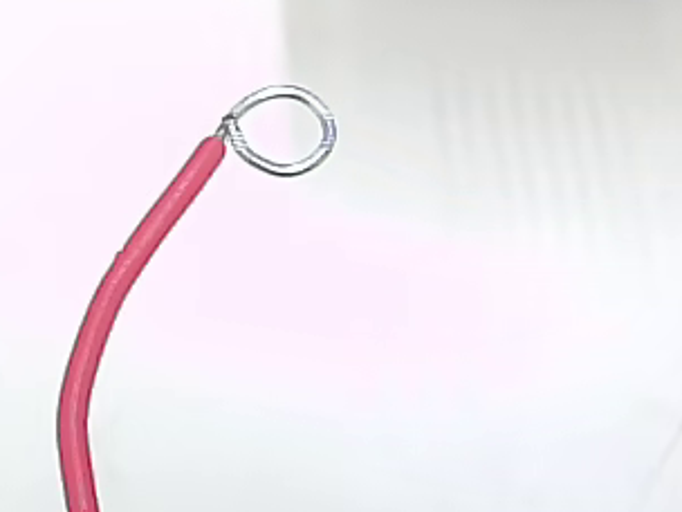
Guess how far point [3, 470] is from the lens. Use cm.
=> 27.6 cm.
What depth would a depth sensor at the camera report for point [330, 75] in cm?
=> 31.8 cm.
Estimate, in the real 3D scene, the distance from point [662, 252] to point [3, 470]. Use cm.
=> 13.4 cm.
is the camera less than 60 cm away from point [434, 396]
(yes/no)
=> Yes.
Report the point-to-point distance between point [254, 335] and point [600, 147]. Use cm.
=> 8.2 cm.
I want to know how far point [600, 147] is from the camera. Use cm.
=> 31.2 cm.
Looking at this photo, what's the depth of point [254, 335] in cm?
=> 29.0 cm.
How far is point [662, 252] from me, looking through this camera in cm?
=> 30.1 cm.
